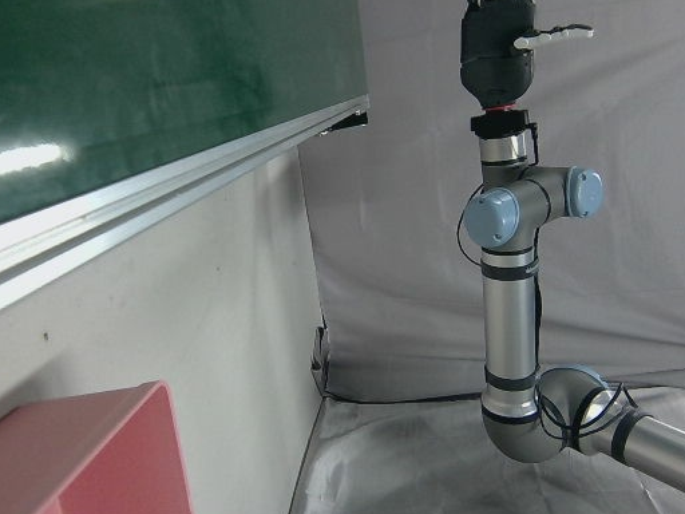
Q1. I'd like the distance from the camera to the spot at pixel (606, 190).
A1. roughly 133.4 cm

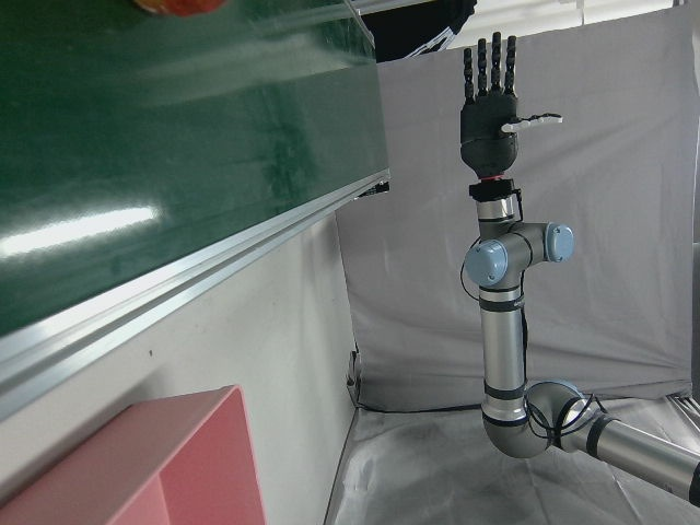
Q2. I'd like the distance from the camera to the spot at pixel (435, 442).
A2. roughly 131.5 cm

